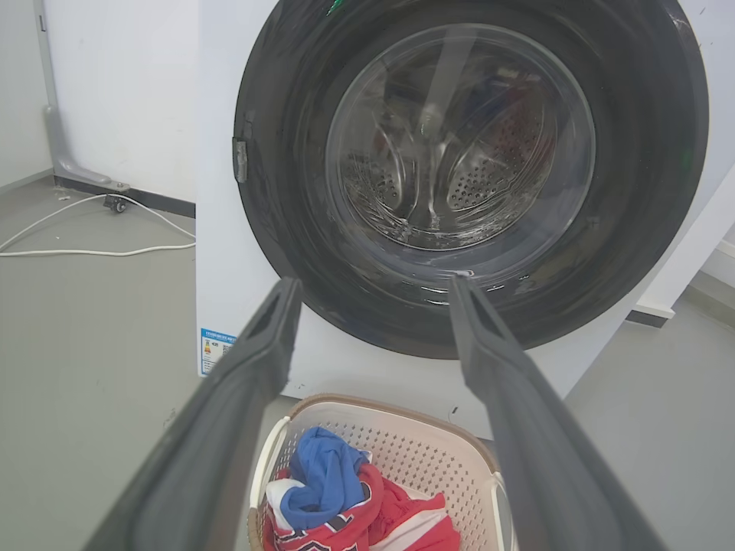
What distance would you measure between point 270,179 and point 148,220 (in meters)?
0.87

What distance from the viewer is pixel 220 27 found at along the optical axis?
1.237 feet

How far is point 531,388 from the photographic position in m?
0.06

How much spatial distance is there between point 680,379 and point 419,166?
3.461 feet

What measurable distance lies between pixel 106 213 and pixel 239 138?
0.93 m

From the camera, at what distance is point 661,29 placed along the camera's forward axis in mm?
298

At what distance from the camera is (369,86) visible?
41.1cm

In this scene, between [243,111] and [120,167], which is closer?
[243,111]

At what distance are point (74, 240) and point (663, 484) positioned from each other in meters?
1.46

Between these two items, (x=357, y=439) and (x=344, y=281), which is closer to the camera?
(x=344, y=281)

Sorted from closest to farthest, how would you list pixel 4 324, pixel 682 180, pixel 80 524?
pixel 682 180, pixel 80 524, pixel 4 324

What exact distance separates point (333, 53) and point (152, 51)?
0.84 meters

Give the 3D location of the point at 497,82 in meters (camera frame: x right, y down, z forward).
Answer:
(0.142, -0.213, 0.399)

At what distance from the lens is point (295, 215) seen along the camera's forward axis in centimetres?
45.2

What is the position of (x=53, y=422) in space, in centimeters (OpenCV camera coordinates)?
(-49.1, 23.0, 58.7)

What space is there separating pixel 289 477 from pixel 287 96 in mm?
447

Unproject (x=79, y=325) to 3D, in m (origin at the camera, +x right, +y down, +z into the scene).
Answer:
(-0.573, 0.100, 0.752)

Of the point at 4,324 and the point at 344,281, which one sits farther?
the point at 4,324

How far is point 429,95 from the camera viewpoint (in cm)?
42.3

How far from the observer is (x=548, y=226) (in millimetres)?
466

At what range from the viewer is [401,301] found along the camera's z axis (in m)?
0.50

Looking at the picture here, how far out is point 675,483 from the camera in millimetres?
718

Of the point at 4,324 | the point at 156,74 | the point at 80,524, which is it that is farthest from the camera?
the point at 156,74
